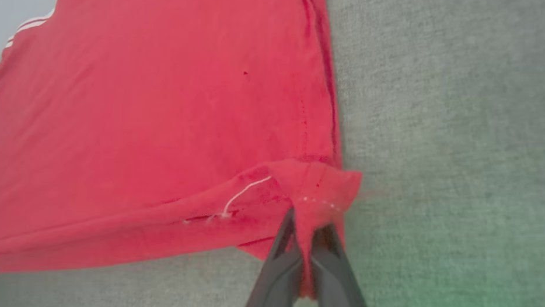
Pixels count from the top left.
How far does the camera sit from the garment at column 160, row 130? I need it in mm. 165 mm
How far away does point column 453, row 293 sit from the point where this was shot? I need it in mm. 85 mm
Need to know if point column 495, row 81 is further from the camera than point column 213, row 148. no
Quick one: depth of point column 100, row 305? I need it in mm. 160 mm
